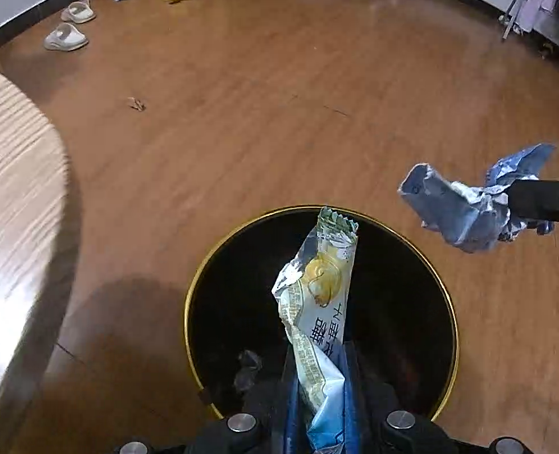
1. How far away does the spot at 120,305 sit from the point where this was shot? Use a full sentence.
The spot at 120,305 has a depth from the camera of 52.7 cm.
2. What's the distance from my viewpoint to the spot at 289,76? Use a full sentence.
In camera coordinates, the spot at 289,76 has a depth of 97.1 cm.
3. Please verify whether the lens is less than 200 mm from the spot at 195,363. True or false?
false
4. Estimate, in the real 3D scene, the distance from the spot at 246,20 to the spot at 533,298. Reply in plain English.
Straight-line distance, the spot at 246,20 to the spot at 533,298: 134.1 cm.
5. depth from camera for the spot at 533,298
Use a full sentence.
Measured from the camera, the spot at 533,298 is 61.4 cm away.
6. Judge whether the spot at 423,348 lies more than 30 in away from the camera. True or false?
false
